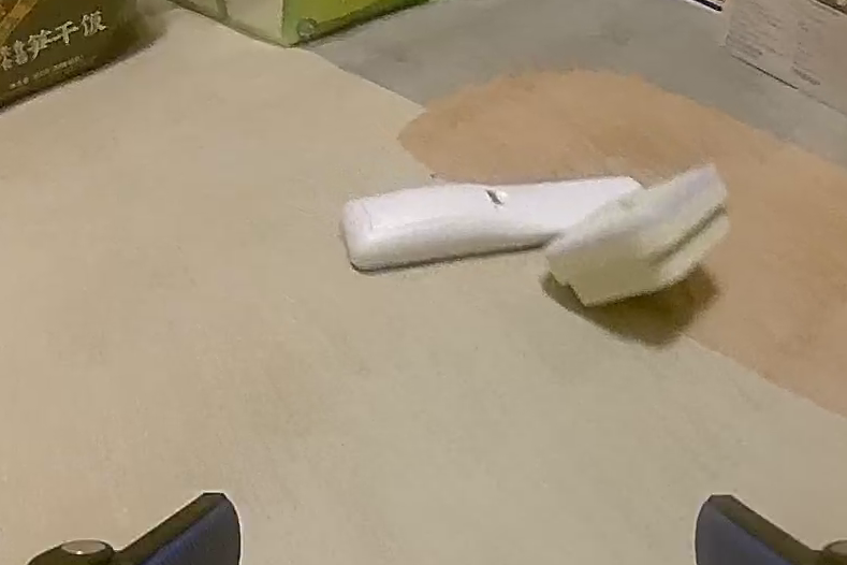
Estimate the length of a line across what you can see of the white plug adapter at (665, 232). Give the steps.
Physical size: about 7.4 cm
Endpoints: (558, 284), (726, 204)
Size in the image = sqrt((726 - 558)^2 + (284 - 204)^2) = 186 px
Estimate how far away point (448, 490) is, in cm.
25.8
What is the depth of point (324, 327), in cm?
31.0
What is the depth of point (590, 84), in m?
0.472
